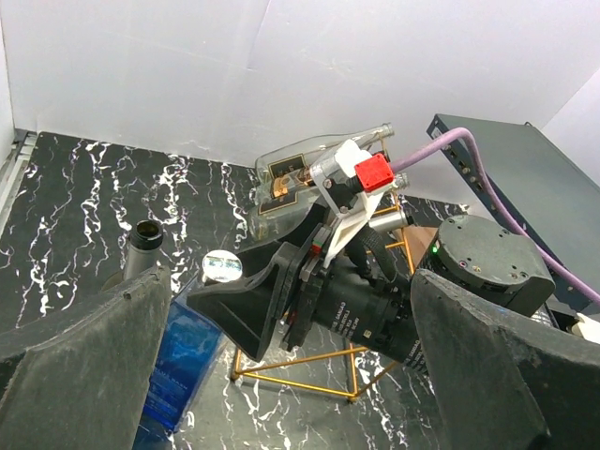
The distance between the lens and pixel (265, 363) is 63.0 cm.
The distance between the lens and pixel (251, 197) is 89.5 cm.
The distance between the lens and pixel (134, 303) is 11.5 cm.
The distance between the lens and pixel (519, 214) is 63.8 cm.
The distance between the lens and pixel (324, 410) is 61.4 cm.
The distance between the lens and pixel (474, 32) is 84.7 cm.
